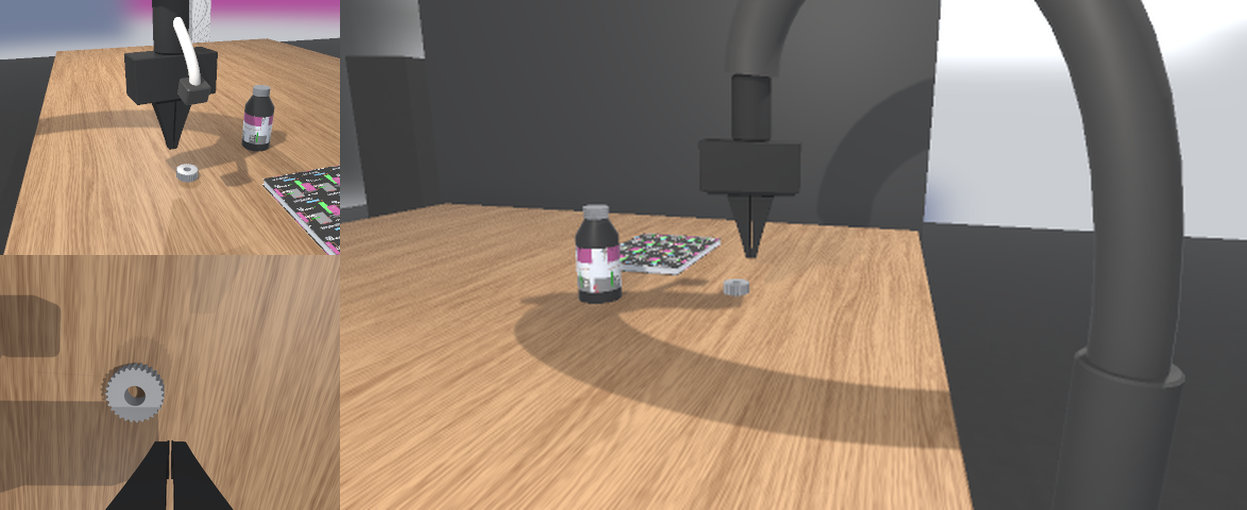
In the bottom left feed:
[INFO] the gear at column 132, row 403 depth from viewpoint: 15 cm
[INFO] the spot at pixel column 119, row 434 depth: 17 cm
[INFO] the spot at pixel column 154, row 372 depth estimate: 15 cm
